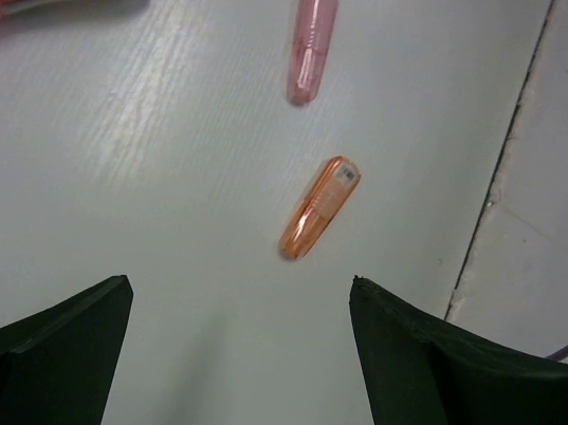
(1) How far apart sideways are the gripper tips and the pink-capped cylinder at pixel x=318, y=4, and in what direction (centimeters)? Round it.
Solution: I'd say 5cm to the right.
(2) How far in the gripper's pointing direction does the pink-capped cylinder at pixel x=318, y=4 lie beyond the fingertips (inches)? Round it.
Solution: 9in along the approach axis.
